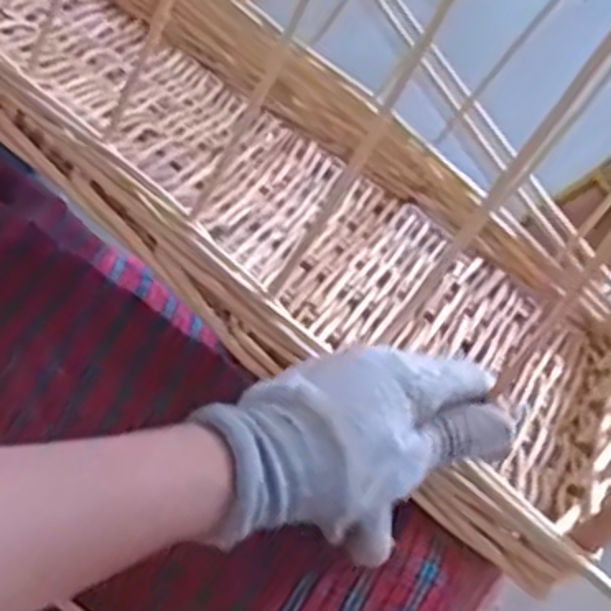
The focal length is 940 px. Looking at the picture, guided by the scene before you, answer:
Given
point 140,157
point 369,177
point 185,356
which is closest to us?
point 140,157

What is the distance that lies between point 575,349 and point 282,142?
0.821 feet

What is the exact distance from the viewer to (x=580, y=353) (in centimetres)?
67.4

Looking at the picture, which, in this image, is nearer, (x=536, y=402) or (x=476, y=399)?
(x=476, y=399)

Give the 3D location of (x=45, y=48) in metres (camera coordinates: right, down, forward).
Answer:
(-0.170, -0.169, 0.597)

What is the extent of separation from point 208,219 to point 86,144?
10.0 centimetres

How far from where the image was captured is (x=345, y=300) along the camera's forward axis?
568 mm

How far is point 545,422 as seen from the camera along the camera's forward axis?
0.59 meters

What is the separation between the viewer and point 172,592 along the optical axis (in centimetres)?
46.8

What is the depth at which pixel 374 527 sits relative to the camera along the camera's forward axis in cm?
43.6

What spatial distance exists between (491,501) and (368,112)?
32.8cm

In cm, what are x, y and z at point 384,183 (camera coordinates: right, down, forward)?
(5.7, -9.0, 70.1)

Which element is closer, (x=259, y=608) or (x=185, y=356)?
(x=259, y=608)

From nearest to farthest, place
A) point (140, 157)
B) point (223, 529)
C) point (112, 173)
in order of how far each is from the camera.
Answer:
point (223, 529), point (112, 173), point (140, 157)

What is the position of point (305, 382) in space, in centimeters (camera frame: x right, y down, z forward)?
(-0.1, 3.4, 42.4)

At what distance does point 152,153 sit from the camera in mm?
572

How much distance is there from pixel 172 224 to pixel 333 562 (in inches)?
7.32

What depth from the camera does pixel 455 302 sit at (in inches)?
25.24

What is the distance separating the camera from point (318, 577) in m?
0.47

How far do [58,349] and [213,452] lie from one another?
0.24 meters

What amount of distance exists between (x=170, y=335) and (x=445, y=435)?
0.25 metres

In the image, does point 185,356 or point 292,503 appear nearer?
point 292,503

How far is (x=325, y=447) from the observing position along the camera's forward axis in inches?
15.40
